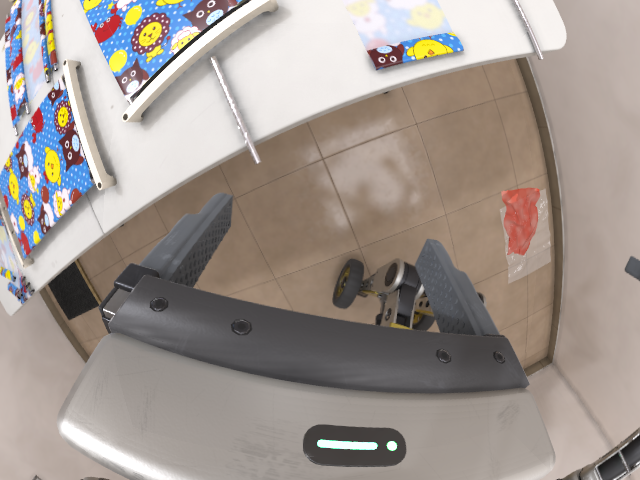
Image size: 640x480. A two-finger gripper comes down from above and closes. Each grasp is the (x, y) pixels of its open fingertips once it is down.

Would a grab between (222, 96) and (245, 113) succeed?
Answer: No

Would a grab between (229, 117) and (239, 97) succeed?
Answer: No

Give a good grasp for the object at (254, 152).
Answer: [[223, 112], [244, 101]]

